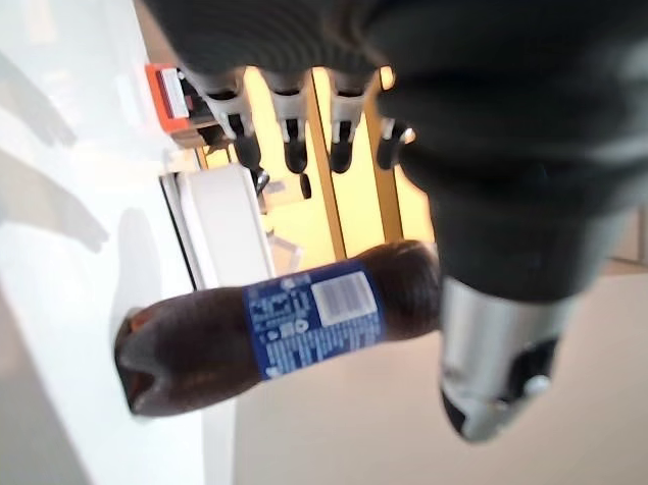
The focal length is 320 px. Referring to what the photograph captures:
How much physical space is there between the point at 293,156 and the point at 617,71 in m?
0.139

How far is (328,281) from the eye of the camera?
0.624ft

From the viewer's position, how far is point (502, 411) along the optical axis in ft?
0.246

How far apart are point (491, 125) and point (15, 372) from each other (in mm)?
158

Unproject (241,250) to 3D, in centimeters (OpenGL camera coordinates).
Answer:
(-10.2, -1.0, -39.5)

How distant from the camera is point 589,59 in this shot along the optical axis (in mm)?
42

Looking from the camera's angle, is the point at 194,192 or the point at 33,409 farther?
the point at 194,192

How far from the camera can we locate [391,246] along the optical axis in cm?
21.1

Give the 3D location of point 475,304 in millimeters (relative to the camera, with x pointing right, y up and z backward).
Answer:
(32, -13, -66)

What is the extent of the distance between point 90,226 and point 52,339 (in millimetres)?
74

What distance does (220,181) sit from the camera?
38.4 cm

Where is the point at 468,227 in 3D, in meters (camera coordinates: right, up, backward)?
(0.027, 0.003, -0.059)

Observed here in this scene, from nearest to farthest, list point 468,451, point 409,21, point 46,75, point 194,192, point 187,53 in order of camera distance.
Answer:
point 409,21 < point 187,53 < point 46,75 < point 468,451 < point 194,192

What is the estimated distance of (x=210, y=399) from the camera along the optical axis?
17.5 cm

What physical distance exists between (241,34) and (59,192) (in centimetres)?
14.1

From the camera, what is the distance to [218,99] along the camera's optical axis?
0.124 m

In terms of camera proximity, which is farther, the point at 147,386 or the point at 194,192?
the point at 194,192

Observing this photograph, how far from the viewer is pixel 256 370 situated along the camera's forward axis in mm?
174

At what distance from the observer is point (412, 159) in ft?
0.208

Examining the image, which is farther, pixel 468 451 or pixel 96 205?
pixel 468 451

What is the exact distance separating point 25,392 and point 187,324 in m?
0.070

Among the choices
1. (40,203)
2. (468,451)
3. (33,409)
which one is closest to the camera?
(33,409)

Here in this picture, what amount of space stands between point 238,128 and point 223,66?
6.4 centimetres
